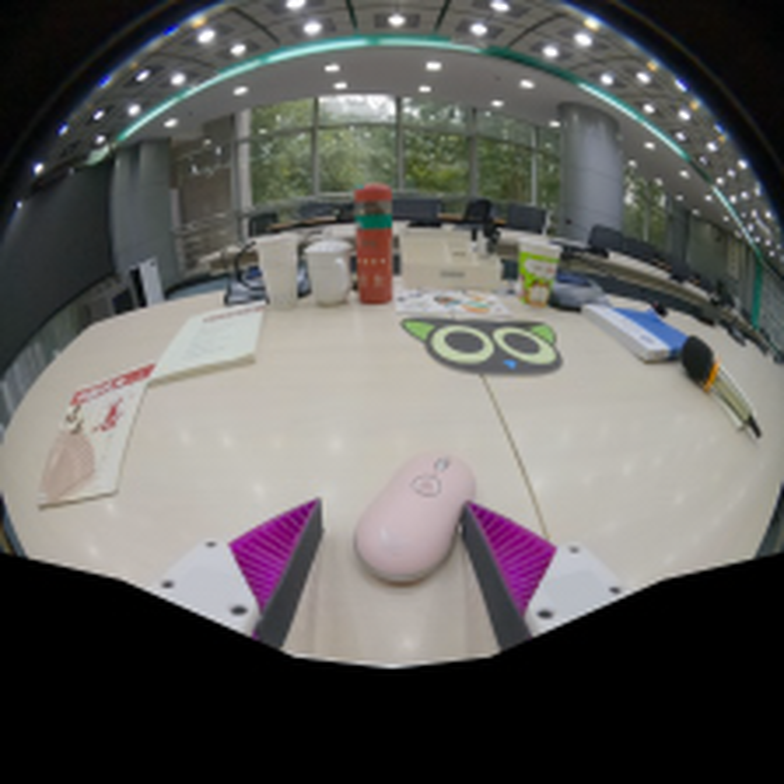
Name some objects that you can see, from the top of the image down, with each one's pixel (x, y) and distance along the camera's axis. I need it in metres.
- red bottle: [372, 204]; 0.442 m
- white ceramic mug: [278, 257]; 0.475 m
- beige storage box: [432, 260]; 0.627 m
- white ceramic mug: [327, 264]; 0.489 m
- sticker sheet: [411, 302]; 0.547 m
- white notebook: [222, 337]; 0.428 m
- black cat-face mat: [460, 344]; 0.409 m
- pink computer mouse: [407, 530]; 0.154 m

